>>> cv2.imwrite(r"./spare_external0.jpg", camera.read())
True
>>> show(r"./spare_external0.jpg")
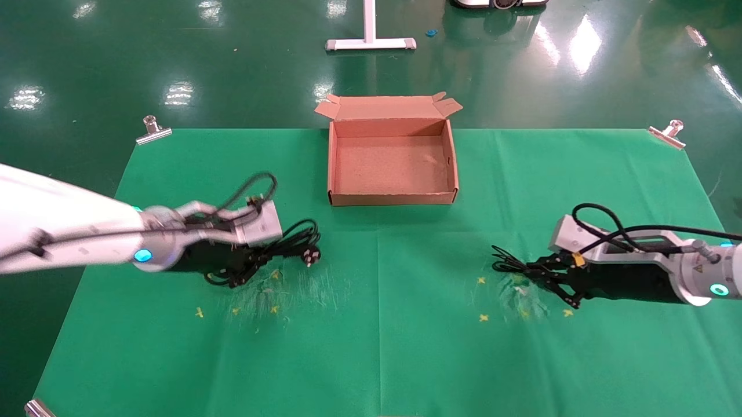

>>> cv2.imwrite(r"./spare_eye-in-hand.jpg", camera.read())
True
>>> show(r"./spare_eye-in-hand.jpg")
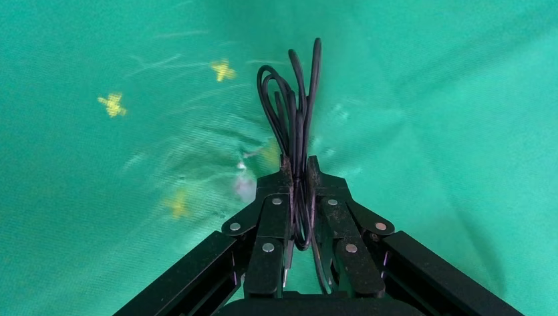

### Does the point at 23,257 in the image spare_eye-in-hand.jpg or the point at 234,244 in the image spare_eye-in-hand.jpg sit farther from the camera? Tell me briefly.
Looks like the point at 23,257 in the image spare_eye-in-hand.jpg.

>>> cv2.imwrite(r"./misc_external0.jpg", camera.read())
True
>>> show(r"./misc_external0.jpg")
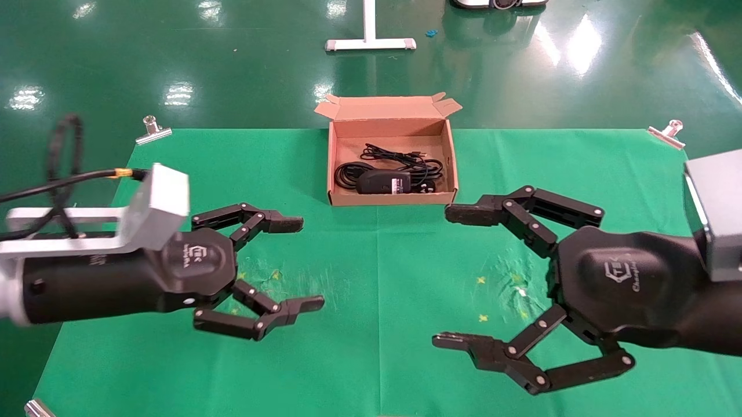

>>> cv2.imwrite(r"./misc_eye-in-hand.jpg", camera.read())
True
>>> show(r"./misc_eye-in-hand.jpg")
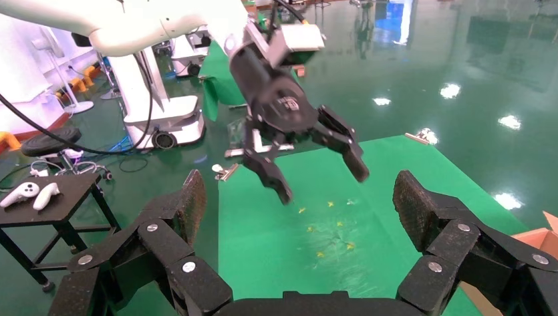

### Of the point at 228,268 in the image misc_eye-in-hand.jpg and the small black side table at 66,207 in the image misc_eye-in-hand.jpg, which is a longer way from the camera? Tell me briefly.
Probably the small black side table at 66,207 in the image misc_eye-in-hand.jpg.

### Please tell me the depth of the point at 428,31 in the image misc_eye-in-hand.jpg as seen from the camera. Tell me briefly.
That's 317.4 cm.

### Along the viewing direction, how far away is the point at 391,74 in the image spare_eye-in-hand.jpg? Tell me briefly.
Maybe 20.1 cm.

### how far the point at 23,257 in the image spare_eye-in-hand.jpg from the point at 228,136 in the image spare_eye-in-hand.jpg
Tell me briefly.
12.5 cm

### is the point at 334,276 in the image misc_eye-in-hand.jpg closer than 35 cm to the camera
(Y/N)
N

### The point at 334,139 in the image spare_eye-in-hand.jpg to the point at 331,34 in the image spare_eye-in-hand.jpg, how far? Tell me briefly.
Roughly 7.2 cm in a straight line.

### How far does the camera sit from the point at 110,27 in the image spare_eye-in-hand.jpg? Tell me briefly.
Close to 17.2 cm.

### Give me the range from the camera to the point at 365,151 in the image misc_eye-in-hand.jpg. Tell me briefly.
Around 83.4 cm.

